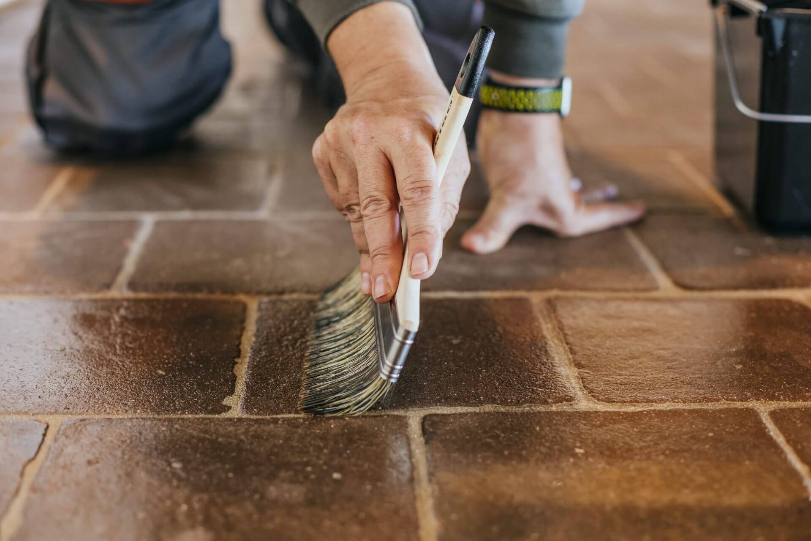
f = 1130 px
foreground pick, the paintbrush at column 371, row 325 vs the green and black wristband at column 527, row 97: paintbrush
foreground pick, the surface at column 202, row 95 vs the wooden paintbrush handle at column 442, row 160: wooden paintbrush handle at column 442, row 160
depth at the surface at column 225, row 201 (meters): 0.98
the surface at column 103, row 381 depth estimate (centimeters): 71
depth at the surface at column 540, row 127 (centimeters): 91
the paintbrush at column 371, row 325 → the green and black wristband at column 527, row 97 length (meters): 0.29
